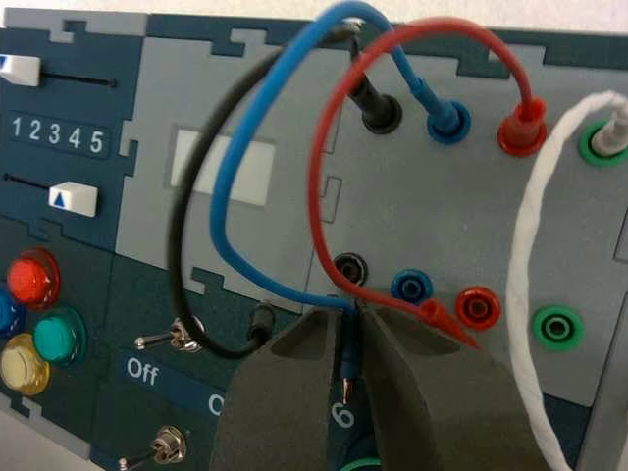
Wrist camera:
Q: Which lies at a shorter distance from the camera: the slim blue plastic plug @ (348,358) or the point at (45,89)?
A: slim blue plastic plug @ (348,358)
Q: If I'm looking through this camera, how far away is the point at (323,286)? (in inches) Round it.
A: 6
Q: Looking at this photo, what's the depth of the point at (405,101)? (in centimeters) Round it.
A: 14
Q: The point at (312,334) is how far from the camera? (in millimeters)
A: 102
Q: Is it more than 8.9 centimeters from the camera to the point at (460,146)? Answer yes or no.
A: yes
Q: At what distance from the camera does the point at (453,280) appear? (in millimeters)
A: 138
